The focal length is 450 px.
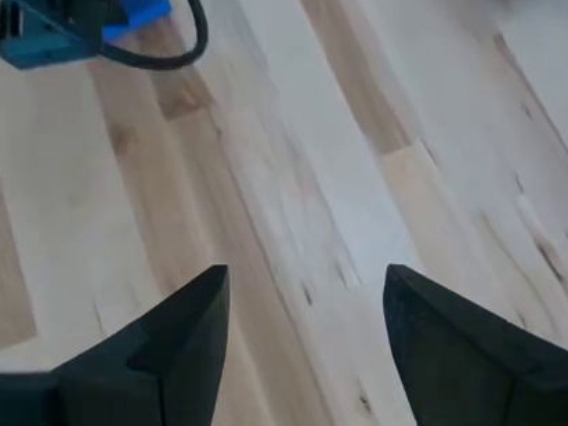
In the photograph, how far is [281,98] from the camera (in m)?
0.338

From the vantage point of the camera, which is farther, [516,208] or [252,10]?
[252,10]

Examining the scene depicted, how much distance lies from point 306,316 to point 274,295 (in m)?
0.025

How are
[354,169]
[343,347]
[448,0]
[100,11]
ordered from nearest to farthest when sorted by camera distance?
[100,11] < [343,347] < [354,169] < [448,0]

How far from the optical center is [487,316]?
0.077 meters

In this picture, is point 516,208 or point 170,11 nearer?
point 516,208

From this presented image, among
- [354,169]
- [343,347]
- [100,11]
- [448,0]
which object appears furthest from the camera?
[448,0]

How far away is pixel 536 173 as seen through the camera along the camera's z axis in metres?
0.323

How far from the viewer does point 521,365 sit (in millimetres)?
61

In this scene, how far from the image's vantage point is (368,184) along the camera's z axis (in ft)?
1.056

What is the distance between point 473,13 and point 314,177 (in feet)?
0.606

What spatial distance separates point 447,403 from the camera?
0.077m

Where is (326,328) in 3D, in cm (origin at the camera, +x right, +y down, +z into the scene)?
(2.8, 7.7, 29.9)

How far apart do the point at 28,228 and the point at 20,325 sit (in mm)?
68

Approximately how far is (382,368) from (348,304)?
1.78 inches

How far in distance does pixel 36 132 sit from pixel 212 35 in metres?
0.155

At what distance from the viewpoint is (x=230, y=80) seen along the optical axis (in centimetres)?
34.2

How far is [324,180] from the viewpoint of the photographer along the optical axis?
323 mm

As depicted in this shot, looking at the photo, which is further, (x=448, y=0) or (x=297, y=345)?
(x=448, y=0)

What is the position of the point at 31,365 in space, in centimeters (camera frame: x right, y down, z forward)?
(-17.1, 10.3, 29.3)

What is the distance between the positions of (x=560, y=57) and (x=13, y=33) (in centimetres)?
37.1

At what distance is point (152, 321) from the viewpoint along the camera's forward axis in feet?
0.243

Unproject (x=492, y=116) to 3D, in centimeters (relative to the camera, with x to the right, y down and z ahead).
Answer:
(15.3, -7.1, 33.3)
